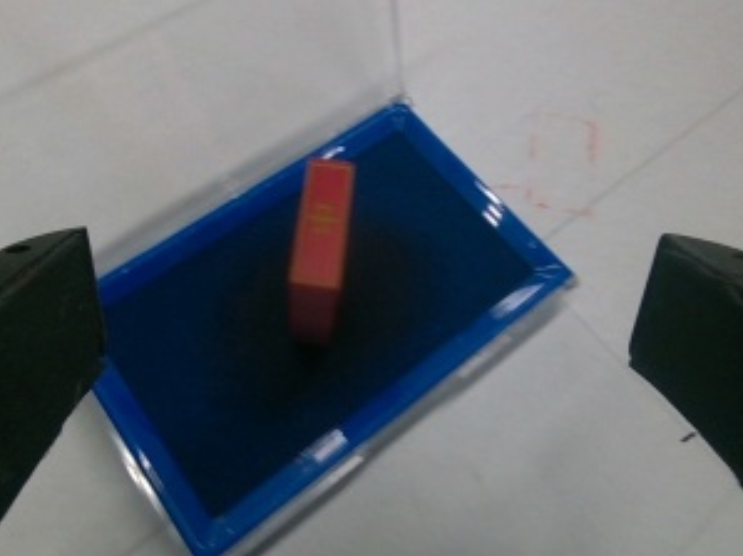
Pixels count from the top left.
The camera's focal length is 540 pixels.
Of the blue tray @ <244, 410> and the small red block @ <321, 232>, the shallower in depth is the small red block.
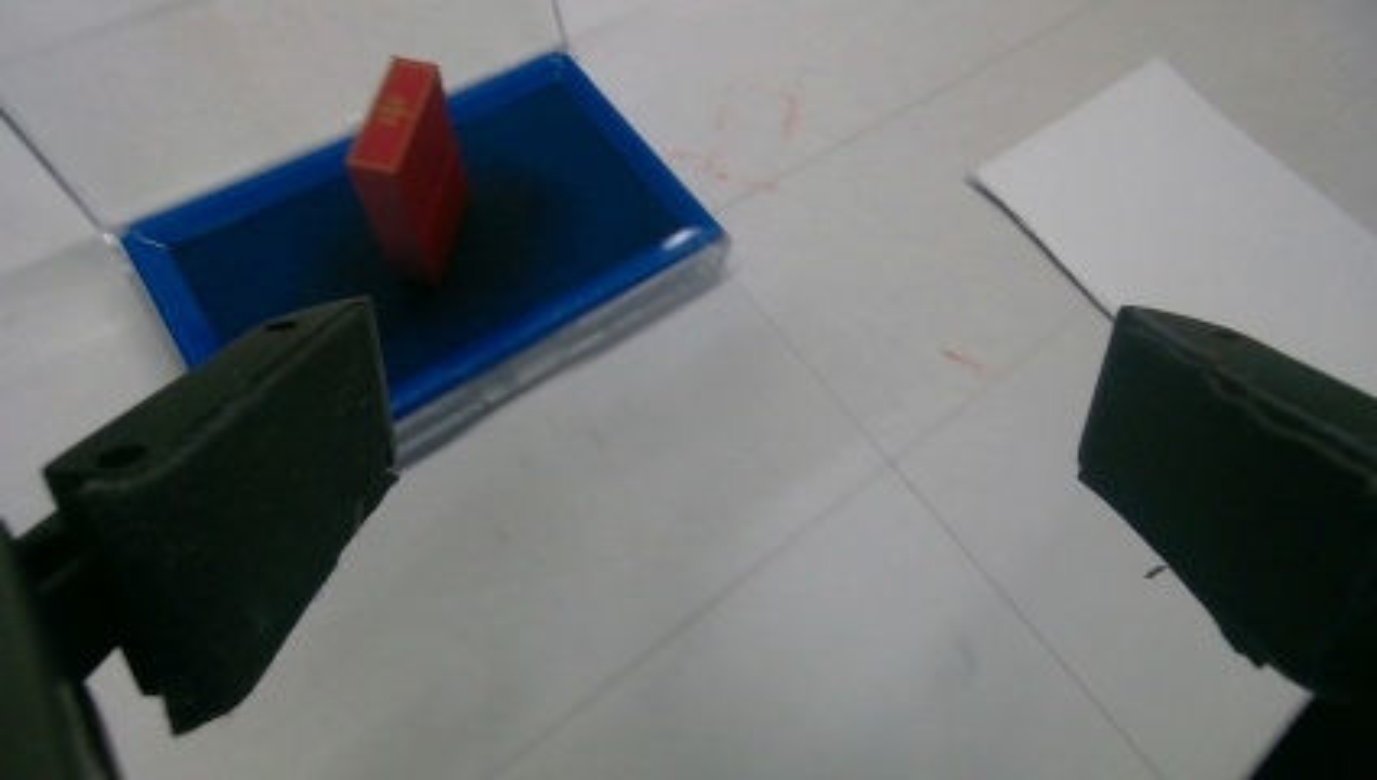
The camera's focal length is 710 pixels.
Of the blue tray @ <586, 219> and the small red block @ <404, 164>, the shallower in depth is the small red block.
